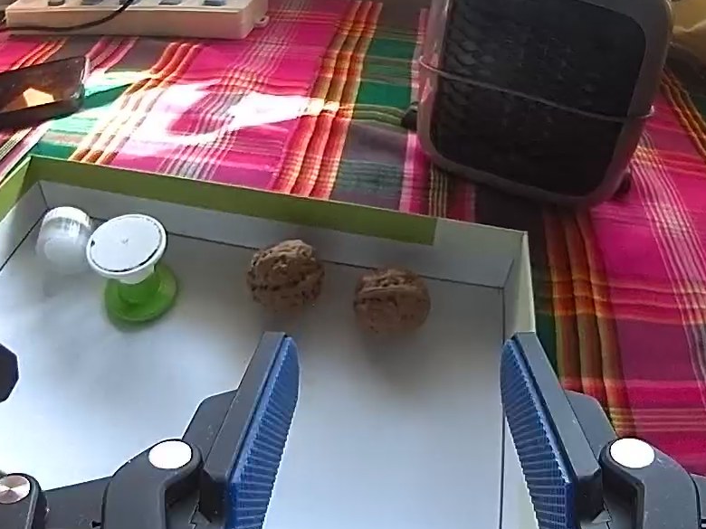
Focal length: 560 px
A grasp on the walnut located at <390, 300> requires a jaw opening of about 1.1 inches.
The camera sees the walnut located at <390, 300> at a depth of 8.2 inches.
